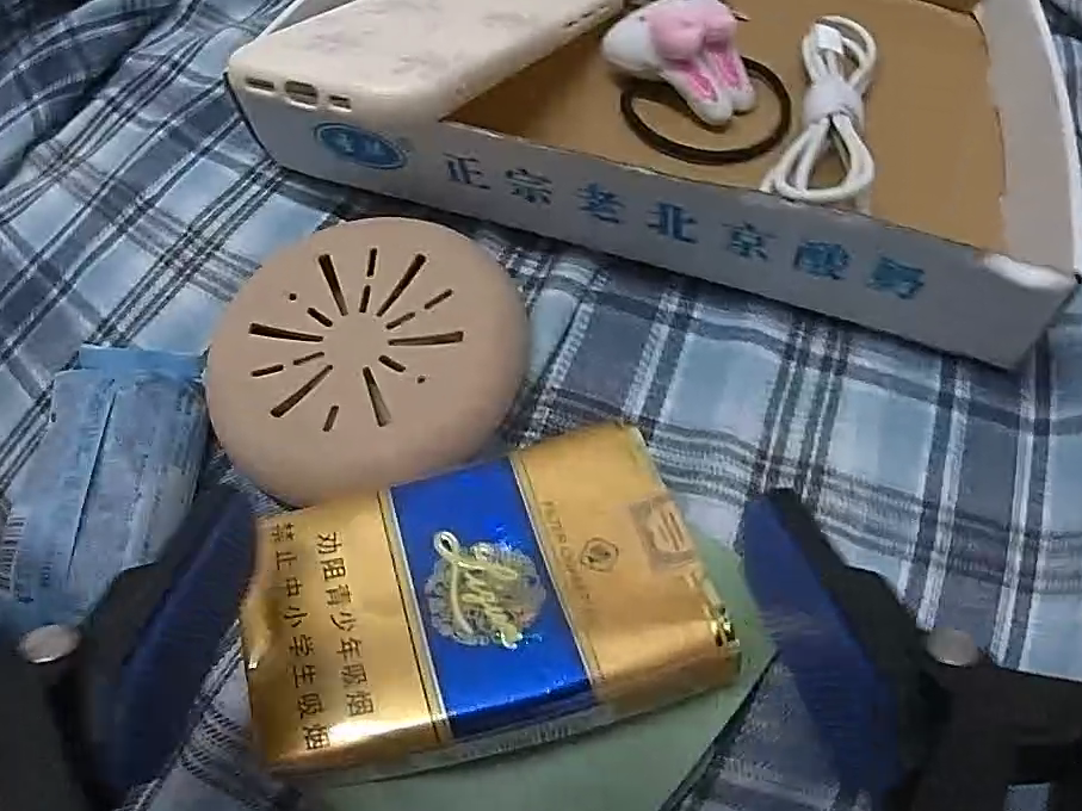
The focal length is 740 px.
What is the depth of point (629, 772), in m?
0.115
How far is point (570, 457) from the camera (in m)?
0.143
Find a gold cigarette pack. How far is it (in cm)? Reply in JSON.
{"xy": [532, 596], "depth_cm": 12.2}
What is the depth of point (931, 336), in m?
0.160
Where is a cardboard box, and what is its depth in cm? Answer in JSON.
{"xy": [976, 252], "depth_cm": 13.5}
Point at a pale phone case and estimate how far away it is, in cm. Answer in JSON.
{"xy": [407, 53], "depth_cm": 18.7}
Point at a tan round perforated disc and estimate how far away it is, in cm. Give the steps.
Position in the image: (373, 348)
Edge pixels: (207, 397), (524, 312)
Size in the image = sqrt((524 - 207)^2 + (397 - 312)^2) = 328 px
True size: about 8.0 cm
Depth = focal length * true size / size in the image = 740 * 8.0 / 328 = 18.0 cm
